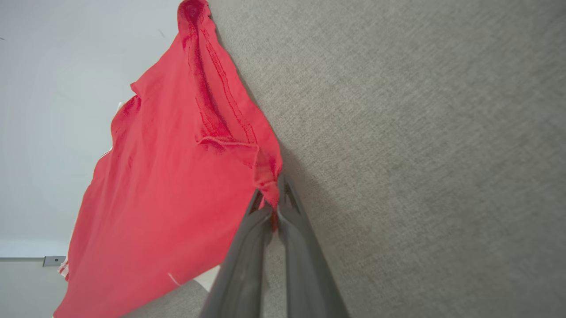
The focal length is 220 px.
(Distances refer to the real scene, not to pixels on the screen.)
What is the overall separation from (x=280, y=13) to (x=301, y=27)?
0.035m

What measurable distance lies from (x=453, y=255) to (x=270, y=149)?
0.111 metres

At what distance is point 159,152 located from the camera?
23.3 cm

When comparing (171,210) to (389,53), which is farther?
(171,210)

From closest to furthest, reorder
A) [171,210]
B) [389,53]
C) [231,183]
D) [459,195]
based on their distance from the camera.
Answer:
[459,195] → [389,53] → [231,183] → [171,210]

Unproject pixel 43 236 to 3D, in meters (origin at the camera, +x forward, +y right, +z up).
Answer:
(0.766, -0.902, -0.229)

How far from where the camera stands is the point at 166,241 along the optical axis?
0.189 metres

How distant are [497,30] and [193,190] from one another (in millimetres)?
207

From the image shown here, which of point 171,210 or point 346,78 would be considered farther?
point 171,210

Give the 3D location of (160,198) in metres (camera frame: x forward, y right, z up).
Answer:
(0.208, -0.120, -0.021)

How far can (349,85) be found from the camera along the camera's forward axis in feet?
0.412

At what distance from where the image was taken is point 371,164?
0.359 feet

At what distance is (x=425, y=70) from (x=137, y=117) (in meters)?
0.325

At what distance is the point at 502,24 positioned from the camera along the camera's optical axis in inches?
3.47

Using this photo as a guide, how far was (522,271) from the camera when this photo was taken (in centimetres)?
7.5

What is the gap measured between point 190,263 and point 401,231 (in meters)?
0.149

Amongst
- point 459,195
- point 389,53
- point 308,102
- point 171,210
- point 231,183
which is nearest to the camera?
point 459,195

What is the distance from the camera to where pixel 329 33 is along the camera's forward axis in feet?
0.473

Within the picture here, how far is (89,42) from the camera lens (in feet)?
1.451

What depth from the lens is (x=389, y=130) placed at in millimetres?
108

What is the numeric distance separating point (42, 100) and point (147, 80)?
44.7cm

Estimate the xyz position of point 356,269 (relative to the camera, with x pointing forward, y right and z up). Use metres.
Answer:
(0.105, 0.035, -0.045)

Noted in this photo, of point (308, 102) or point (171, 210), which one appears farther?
point (171, 210)
